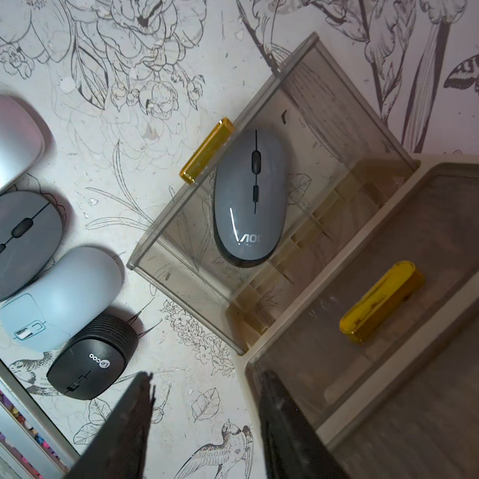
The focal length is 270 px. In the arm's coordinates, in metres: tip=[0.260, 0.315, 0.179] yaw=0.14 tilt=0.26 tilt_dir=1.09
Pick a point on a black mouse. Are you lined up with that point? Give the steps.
Black mouse: pixel (91, 363)
Going straight down, the gripper lands at: (180, 243)
Error right in the image ≈ -0.085 m
Error up in the image ≈ -0.099 m
Image right, in the arm's axes = (cos(yaw), sin(yaw)) = (cos(0.14), sin(0.14)) = (0.990, 0.140)
Image up, in the arm's axes = (-sin(yaw), cos(yaw)) = (-0.140, 0.990)
Move = error right × image right + error up × image up = -0.085 × (0.990, 0.140) + (-0.099) × (-0.140, 0.990) = (-0.070, -0.110) m
Goal = tip + move = (0.260, 0.315) + (-0.070, -0.110) = (0.190, 0.205) m
Distance to move = √((-0.070)² + (-0.110)²) = 0.130 m
Lined up (within 0.02 m)? 0.130 ≥ 0.02, so no
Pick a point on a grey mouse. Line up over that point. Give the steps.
Grey mouse: pixel (6, 242)
Going straight down, the gripper lands at: (180, 243)
Error right in the image ≈ -0.136 m
Error up in the image ≈ 0.014 m
Image right, in the arm's axes = (cos(yaw), sin(yaw)) = (cos(0.14), sin(0.14)) = (0.990, 0.140)
Image up, in the arm's axes = (-sin(yaw), cos(yaw)) = (-0.140, 0.990)
Move = error right × image right + error up × image up = -0.136 × (0.990, 0.140) + 0.014 × (-0.140, 0.990) = (-0.137, -0.005) m
Goal = tip + move = (0.260, 0.315) + (-0.137, -0.005) = (0.123, 0.310) m
Distance to move = √((-0.137)² + (-0.005)²) = 0.137 m
Lined up to begin with (within 0.02 m)? 0.137 ≥ 0.02, so no
